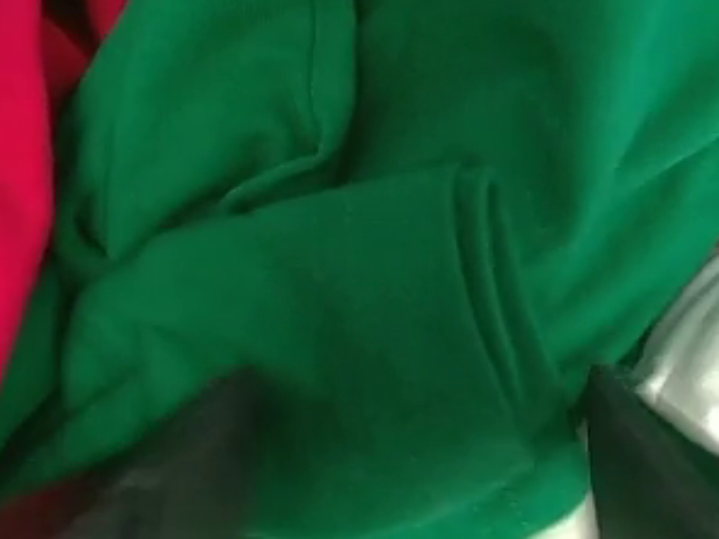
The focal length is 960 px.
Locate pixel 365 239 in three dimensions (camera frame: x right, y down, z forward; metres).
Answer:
(0.001, -0.004, 0.135)

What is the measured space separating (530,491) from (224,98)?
7.9 centimetres

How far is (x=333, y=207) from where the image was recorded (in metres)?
0.136

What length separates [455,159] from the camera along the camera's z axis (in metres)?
0.136

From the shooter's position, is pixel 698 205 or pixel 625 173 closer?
pixel 625 173

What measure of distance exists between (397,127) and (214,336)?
0.042 m

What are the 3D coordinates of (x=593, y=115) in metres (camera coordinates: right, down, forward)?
(0.031, -0.021, 0.125)

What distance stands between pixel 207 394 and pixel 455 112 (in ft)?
0.175

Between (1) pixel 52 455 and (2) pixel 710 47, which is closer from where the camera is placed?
(2) pixel 710 47

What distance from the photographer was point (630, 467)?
0.112 meters

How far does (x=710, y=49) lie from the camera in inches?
5.21

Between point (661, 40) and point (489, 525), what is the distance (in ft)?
0.261

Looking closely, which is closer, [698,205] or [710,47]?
[710,47]

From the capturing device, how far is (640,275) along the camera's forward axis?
0.535 ft

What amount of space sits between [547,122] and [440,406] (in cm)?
4.2

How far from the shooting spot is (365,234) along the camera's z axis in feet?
0.444

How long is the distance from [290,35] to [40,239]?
0.049m

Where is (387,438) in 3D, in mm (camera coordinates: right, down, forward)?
(4, 24, 138)

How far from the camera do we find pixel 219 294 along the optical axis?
0.480 feet

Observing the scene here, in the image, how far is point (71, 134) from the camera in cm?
15.1

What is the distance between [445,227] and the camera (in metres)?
0.130
